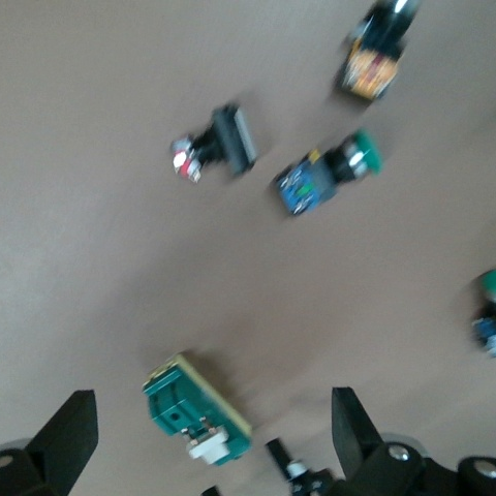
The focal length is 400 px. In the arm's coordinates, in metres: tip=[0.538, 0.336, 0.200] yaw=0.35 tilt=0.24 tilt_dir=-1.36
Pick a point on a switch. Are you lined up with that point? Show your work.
Switch: pixel (197, 409)
Going straight down, the gripper lands at: (233, 238)
Gap right in the picture ~ -0.034 m
Gap up in the picture ~ -0.152 m
Picture right, in the arm's axes = (cos(yaw), sin(yaw)) = (cos(0.35), sin(0.35)) = (0.939, 0.343)
Picture up, in the arm's axes = (-sin(yaw), cos(yaw)) = (-0.343, 0.939)
Move = gap right * picture right + gap up * picture up = -0.034 * (0.939, 0.343) + (-0.152) * (-0.343, 0.939) = (0.020, -0.154) m
Target = tip + move = (0.538, 0.336) + (0.020, -0.154) = (0.558, 0.182) m
Length of the move = sqrt(0.020**2 + (-0.154)**2) = 0.155 m
Lined up (within 0.02 m)? 0.155 >= 0.02, so no
